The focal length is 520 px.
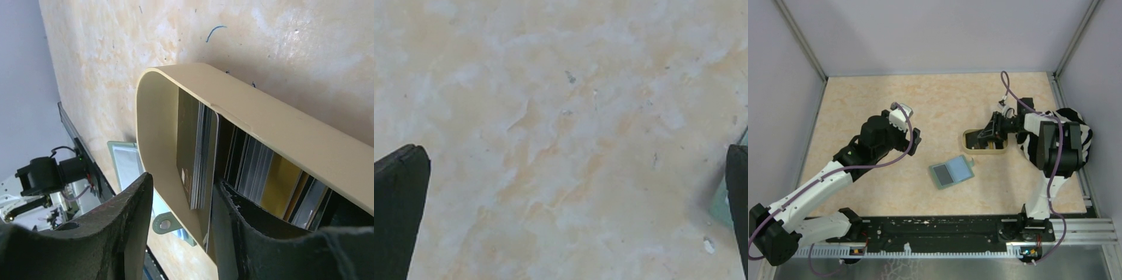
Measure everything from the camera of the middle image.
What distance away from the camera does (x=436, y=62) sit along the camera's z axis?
376mm

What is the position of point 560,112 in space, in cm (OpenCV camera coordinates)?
(-0.1, -2.0, 36.1)

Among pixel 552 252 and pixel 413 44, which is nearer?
pixel 552 252

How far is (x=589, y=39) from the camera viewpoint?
36.8 cm

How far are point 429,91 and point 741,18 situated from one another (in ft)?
0.753

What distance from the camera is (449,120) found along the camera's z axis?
14.47 inches

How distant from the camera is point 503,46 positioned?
37.3 centimetres

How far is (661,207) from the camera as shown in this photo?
0.345m

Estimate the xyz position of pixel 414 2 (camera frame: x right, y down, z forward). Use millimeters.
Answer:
(-110, -103, 385)

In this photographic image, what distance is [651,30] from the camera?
365mm

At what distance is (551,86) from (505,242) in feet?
0.358

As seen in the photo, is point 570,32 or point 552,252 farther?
point 570,32

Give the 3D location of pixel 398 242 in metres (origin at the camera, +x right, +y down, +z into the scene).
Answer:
(-0.039, 0.024, 0.129)

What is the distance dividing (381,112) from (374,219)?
27.7cm

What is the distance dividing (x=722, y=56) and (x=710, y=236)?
0.122 m

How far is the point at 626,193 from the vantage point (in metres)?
0.348

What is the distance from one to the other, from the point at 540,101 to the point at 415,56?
0.099 meters

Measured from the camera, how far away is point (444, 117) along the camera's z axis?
36.8cm

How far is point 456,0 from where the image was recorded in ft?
1.255

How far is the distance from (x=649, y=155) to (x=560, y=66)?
0.088m
